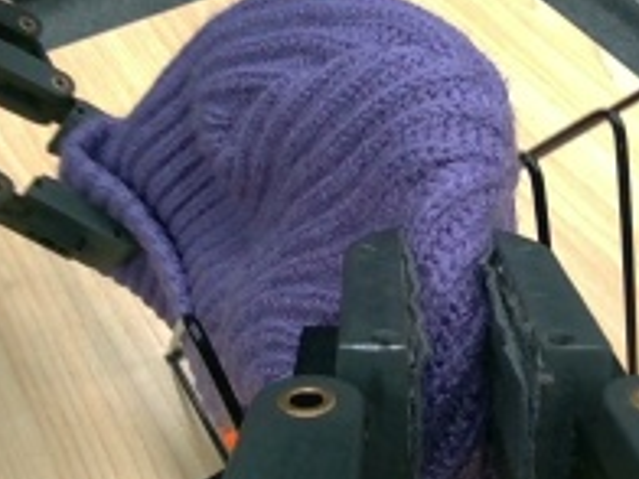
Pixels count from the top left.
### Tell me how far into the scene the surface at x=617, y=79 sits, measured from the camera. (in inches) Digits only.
18.0

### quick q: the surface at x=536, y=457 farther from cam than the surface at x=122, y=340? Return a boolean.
False

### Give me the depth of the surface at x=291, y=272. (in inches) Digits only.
6.0

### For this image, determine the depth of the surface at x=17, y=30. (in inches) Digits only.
9.5

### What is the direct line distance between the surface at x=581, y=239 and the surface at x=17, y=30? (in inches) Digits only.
11.4

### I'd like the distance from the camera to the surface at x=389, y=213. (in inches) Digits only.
4.6

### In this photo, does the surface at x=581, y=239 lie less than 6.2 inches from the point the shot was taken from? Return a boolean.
False

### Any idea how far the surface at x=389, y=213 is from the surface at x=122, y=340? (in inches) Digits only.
10.5

